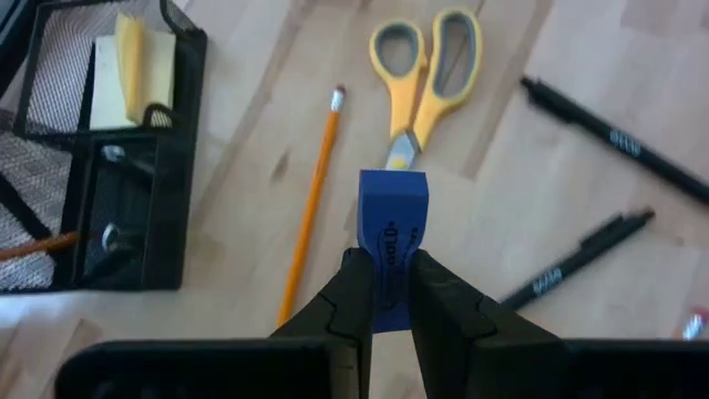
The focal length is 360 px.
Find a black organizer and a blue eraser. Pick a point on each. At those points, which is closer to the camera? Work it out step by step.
Black organizer: pixel (108, 155), depth ~ 26.6 cm
Blue eraser: pixel (390, 239), depth ~ 9.5 cm
Depths: 9.5 < 26.6
Closer: blue eraser
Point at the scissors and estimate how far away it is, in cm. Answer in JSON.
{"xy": [424, 68], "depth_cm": 25.1}
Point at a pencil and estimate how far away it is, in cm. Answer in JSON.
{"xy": [312, 205], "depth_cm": 24.7}
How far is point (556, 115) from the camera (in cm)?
23.2
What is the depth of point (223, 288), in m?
0.248
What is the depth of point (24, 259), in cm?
26.6
